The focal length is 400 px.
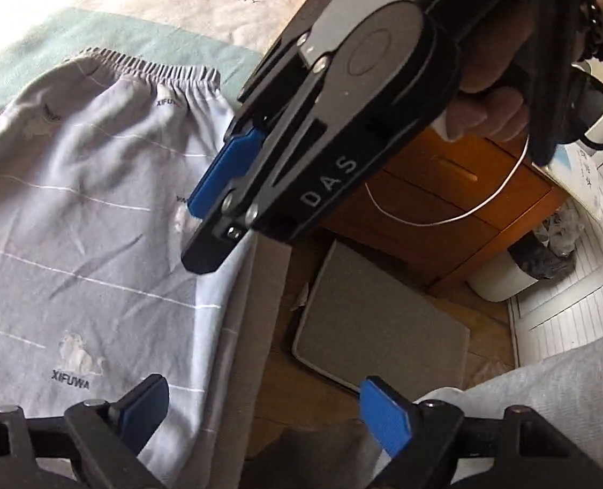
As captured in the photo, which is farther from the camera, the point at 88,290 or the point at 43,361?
the point at 88,290

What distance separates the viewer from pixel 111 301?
18.1 centimetres

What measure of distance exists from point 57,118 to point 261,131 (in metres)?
0.15

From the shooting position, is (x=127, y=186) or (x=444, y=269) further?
(x=444, y=269)

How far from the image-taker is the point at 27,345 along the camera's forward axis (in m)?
0.15

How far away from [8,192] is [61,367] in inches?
4.43

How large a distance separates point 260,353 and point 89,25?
34.4 cm

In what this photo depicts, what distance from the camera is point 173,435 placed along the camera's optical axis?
15.8 cm

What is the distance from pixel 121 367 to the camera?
16.6 centimetres

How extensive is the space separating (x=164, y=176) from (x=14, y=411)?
18.3 centimetres

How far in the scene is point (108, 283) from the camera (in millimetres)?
185

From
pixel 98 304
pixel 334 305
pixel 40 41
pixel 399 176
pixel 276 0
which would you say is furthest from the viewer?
pixel 334 305

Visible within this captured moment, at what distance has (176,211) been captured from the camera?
0.745ft

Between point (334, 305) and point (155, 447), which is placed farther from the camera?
point (334, 305)

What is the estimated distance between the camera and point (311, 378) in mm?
838

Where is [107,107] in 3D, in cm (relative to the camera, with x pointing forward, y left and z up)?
(23.7, 12.8, 9.7)

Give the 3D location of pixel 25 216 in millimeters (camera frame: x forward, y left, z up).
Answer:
(183, 151, 19)

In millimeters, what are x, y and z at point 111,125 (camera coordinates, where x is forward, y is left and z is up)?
(233, 122, 81)

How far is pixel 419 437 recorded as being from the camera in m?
0.08

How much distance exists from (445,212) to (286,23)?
51.7 cm

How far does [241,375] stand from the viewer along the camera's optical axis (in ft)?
0.64

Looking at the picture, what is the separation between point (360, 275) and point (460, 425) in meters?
0.94

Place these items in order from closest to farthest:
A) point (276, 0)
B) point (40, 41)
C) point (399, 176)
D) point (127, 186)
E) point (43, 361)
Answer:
point (43, 361), point (127, 186), point (40, 41), point (276, 0), point (399, 176)
